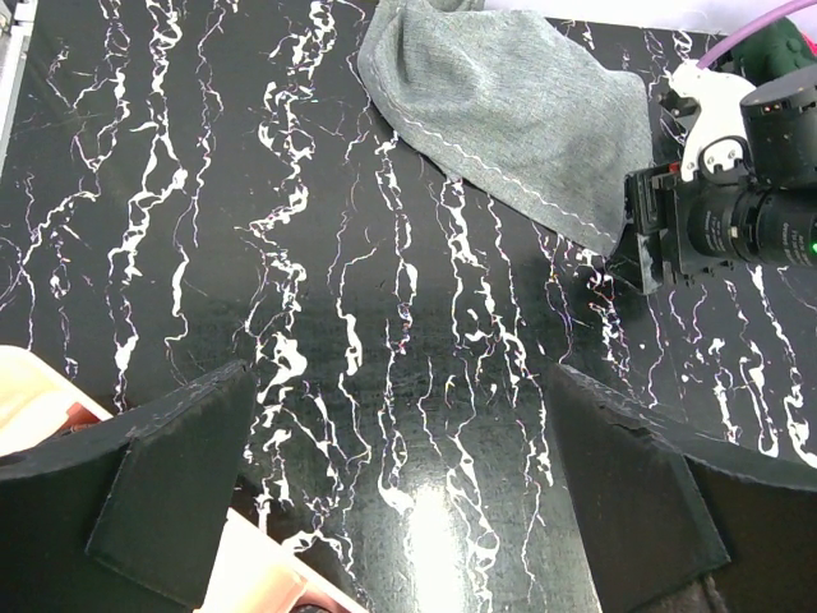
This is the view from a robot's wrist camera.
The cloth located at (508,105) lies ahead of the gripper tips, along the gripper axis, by 14in.
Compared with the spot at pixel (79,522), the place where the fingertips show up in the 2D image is higher.
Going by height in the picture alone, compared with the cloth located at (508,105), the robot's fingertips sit lower.
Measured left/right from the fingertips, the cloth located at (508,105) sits 4in right.
